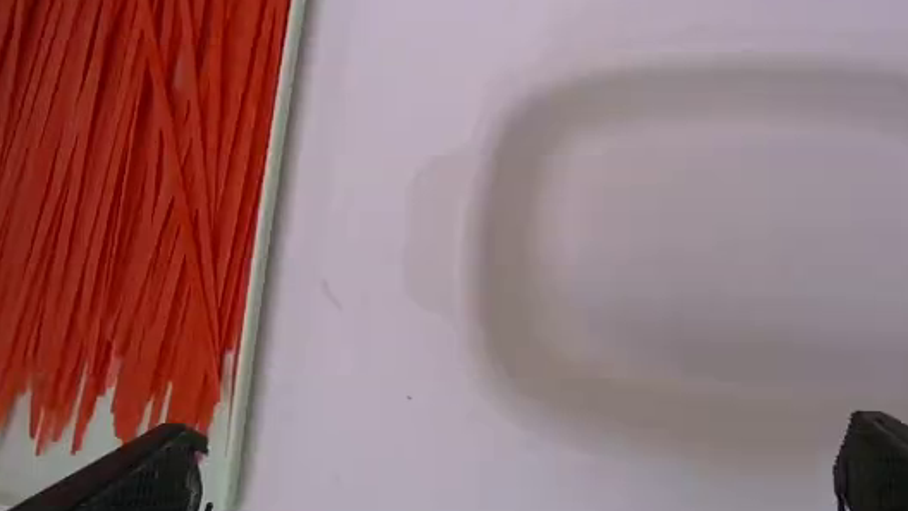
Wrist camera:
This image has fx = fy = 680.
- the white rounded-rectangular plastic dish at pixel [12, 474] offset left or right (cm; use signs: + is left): 26.6
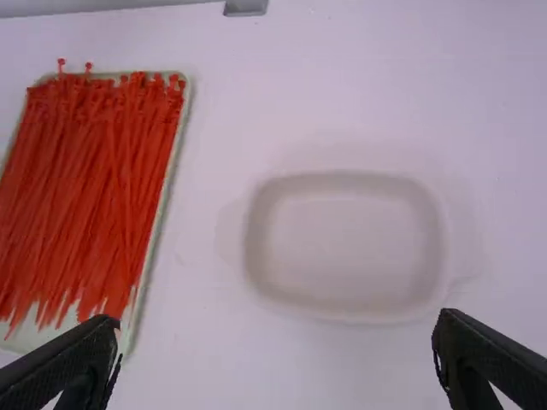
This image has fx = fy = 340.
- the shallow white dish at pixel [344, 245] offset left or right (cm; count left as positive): -7.0
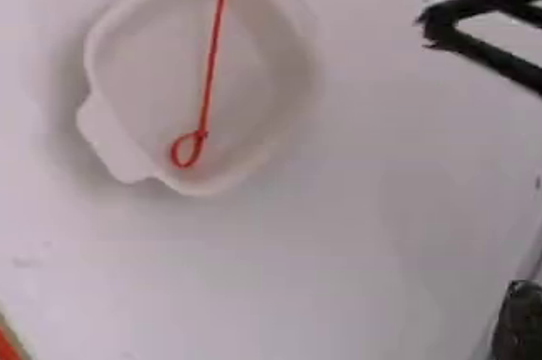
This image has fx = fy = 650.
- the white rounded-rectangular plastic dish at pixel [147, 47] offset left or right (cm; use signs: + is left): 3.5
